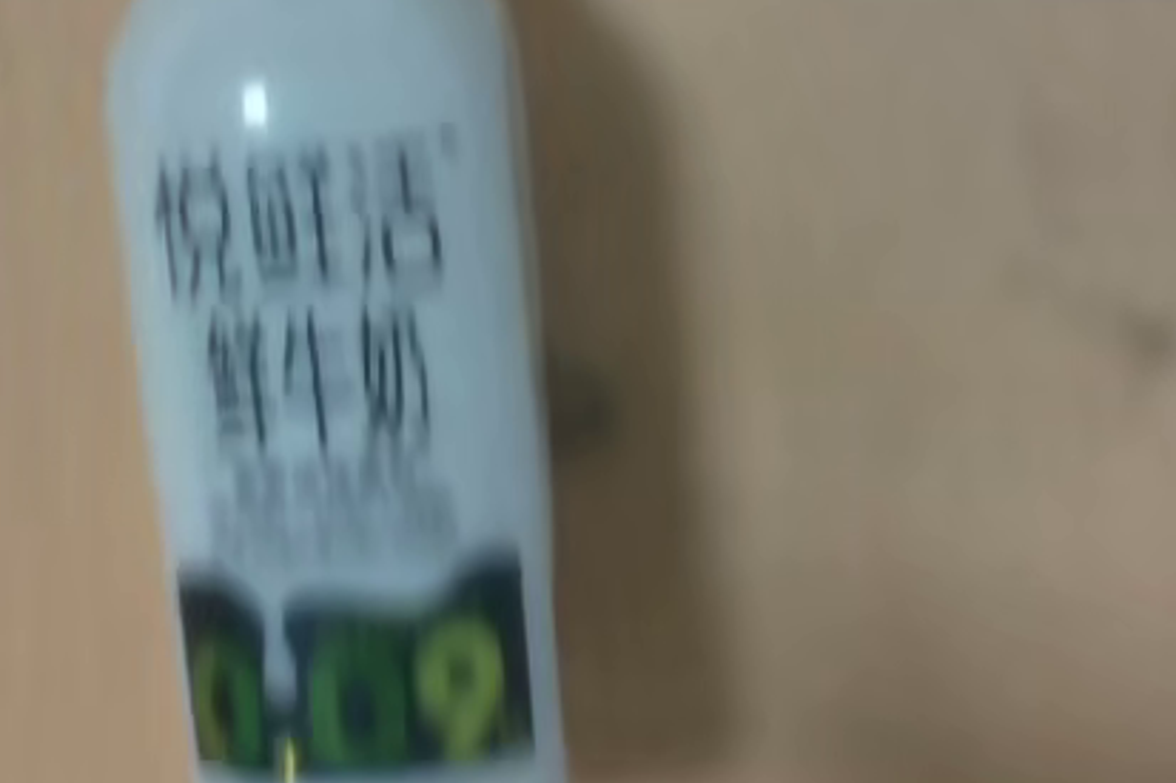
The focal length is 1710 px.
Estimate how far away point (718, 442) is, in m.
0.27
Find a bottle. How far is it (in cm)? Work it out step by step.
Location: (331, 280)
Edges: (131, 305), (533, 266)
Span in pixels = √((533 − 131)² + (305 − 266)²) = 404 px
Real span ≈ 5.1 cm
Distance = focal length × real span / span in pixels = 1710 × 5.1 / 404 = 21.6 cm
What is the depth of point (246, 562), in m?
0.21
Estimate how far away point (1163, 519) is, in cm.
27.2
